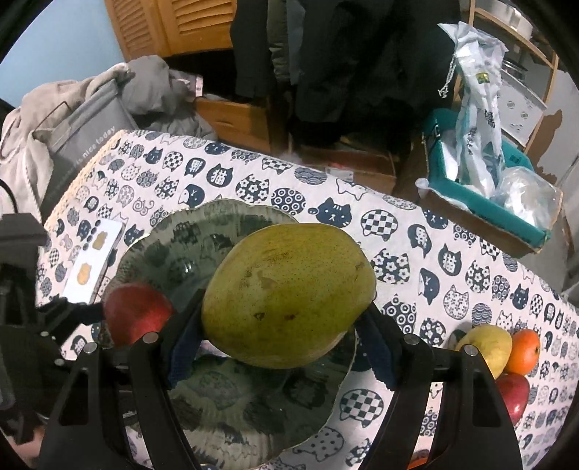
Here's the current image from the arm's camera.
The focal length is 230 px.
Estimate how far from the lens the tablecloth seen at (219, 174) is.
About 27.9 centimeters

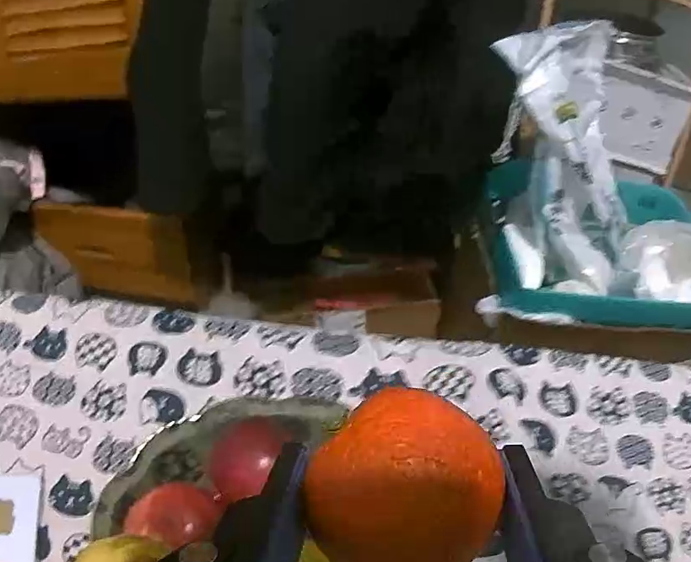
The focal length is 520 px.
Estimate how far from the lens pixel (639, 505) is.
About 34.1 centimeters

